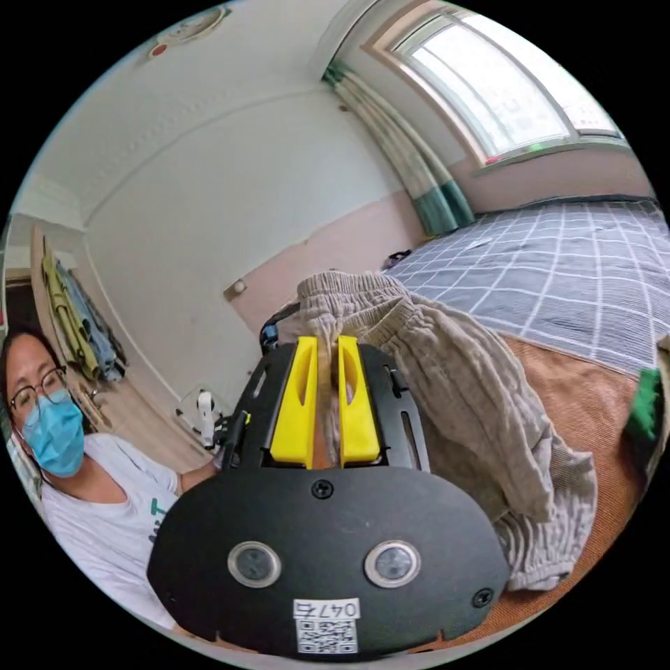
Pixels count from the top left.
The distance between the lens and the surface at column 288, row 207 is 129.3 centimeters.
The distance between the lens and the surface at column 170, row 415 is 134.3 centimeters.
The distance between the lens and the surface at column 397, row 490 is 4.4 centimeters.
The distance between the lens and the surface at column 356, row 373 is 9.1 centimeters.
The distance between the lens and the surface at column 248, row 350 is 144.0 centimeters.
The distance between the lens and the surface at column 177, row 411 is 135.7 centimeters.
